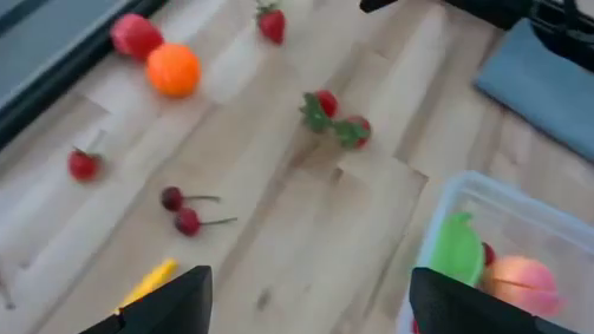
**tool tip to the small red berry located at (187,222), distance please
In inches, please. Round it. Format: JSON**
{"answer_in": 9}

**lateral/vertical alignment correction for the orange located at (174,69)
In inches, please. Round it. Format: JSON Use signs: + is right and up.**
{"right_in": -4, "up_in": 3}

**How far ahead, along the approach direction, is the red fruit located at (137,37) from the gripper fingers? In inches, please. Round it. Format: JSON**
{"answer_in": 13}

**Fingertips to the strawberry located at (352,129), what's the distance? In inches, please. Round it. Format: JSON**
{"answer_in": 12}

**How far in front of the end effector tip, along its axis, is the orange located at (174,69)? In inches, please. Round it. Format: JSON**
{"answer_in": 12}

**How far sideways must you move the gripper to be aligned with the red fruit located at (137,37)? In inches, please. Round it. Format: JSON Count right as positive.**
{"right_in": -6}

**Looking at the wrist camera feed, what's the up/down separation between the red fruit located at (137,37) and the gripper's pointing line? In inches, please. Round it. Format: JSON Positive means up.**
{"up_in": 4}

